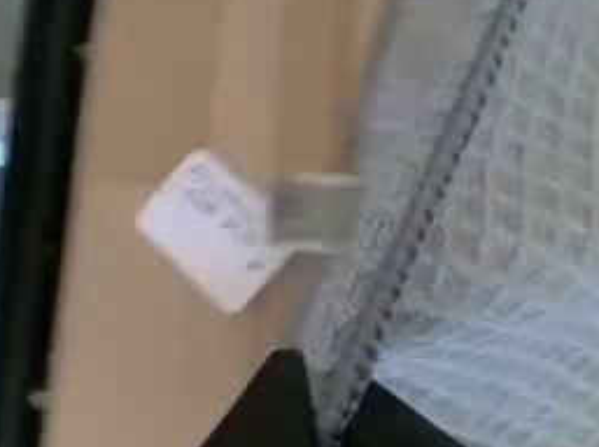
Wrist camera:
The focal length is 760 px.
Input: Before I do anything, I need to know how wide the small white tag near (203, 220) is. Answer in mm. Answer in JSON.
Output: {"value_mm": 49}
